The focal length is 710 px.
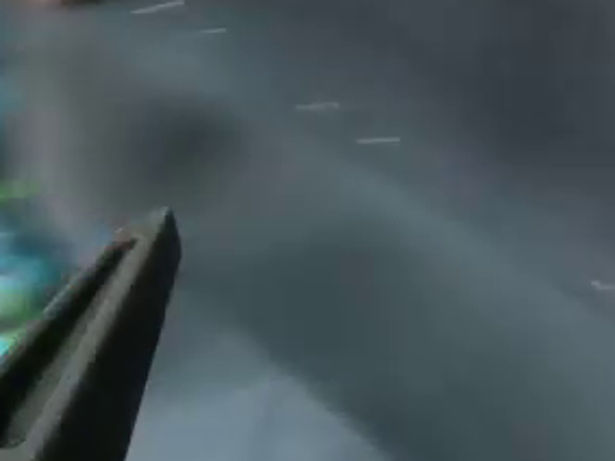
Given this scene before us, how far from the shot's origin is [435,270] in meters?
0.367

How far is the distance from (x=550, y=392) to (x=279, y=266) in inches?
6.51

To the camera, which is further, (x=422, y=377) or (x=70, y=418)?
(x=422, y=377)

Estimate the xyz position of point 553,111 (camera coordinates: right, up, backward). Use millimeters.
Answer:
(103, 50, -288)

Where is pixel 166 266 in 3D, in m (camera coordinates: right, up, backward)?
(-0.023, -0.006, -0.121)

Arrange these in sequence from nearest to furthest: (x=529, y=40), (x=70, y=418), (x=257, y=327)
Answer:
(x=70, y=418) → (x=529, y=40) → (x=257, y=327)

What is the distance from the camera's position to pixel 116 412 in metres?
0.100

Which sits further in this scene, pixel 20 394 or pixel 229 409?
pixel 229 409

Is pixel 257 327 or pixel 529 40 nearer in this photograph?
pixel 529 40

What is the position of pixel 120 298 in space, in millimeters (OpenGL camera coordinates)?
(-26, -10, -103)

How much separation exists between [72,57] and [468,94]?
321 mm

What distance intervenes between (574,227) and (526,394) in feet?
0.307

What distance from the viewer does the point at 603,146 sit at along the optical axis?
0.280 meters

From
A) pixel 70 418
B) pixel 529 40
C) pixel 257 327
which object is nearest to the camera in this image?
pixel 70 418

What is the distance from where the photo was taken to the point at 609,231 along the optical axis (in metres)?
0.296

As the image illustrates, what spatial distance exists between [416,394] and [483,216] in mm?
97

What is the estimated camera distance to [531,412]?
341 millimetres

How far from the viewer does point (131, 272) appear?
10.8cm

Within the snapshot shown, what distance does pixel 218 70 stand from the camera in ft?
1.407

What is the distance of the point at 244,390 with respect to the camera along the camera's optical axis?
36.1cm

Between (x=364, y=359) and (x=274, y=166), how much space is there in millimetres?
128

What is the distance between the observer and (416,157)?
1.147ft

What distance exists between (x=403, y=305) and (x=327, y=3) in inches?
6.21
